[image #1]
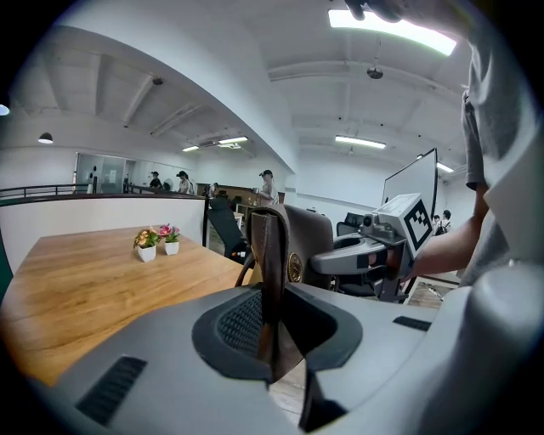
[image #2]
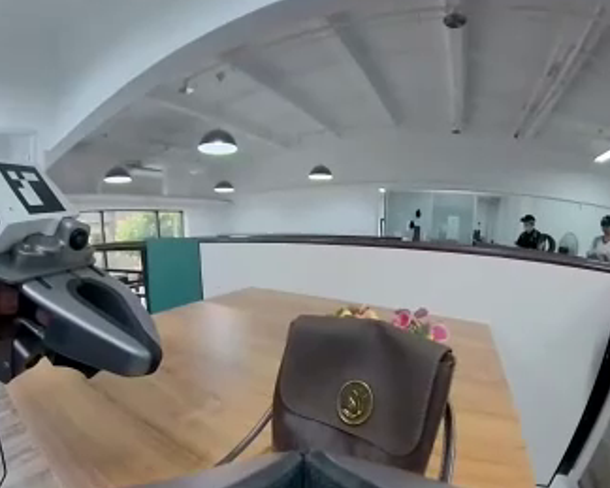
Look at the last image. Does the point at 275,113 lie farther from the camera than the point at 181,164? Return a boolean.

False

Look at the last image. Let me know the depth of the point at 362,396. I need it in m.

Approximately 0.23 metres

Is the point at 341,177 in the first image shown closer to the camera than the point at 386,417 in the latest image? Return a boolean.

False

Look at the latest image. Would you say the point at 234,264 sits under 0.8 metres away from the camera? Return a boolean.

False

